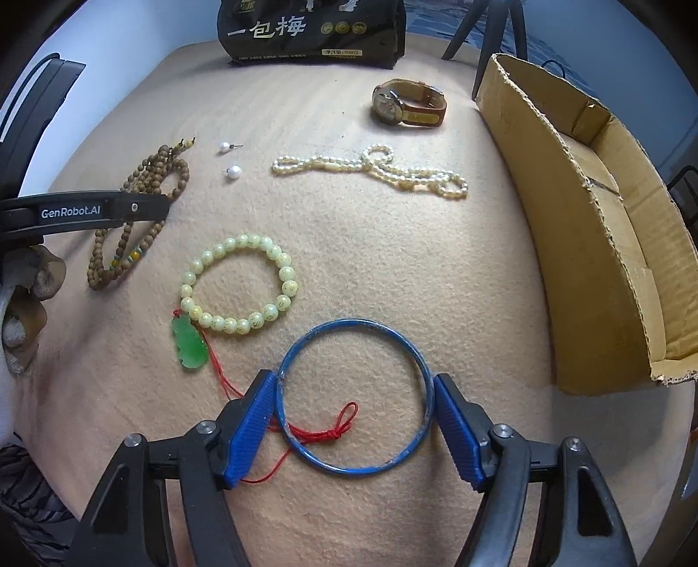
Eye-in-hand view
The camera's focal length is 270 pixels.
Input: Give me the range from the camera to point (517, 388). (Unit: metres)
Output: I'd estimate 0.106 metres.
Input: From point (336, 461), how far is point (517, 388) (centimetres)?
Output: The distance is about 9.2 centimetres.
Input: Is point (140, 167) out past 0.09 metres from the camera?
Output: yes
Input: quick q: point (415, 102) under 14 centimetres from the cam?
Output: no
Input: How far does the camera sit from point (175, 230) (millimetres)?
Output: It's roughly 146 millimetres from the lens.
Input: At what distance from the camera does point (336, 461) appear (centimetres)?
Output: About 9.8 centimetres from the camera.
